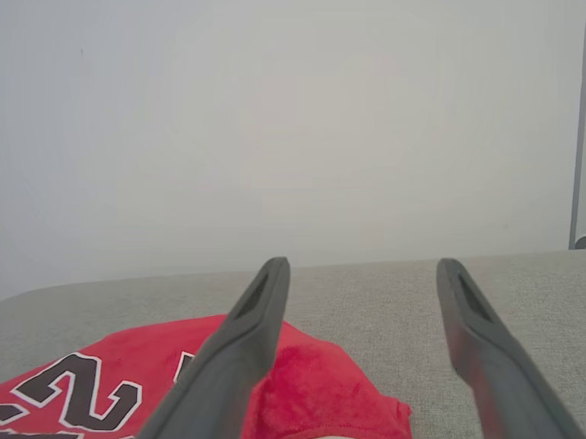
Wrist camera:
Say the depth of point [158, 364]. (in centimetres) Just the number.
29.2

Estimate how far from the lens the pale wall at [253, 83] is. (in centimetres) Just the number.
59.5

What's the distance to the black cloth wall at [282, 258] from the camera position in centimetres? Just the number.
not in this picture

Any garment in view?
yep

